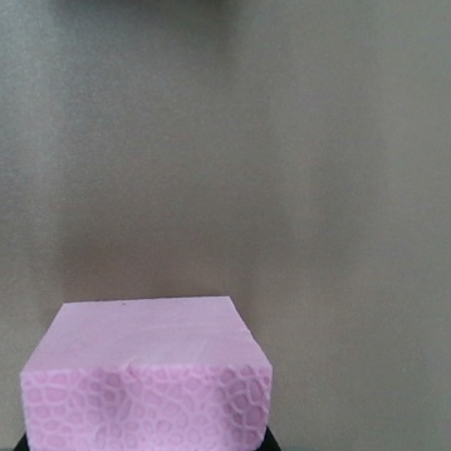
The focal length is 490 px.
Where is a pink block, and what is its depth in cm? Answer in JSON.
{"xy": [146, 393], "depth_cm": 11.8}
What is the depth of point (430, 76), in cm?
17.3
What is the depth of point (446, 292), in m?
0.188
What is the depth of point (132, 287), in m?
0.176
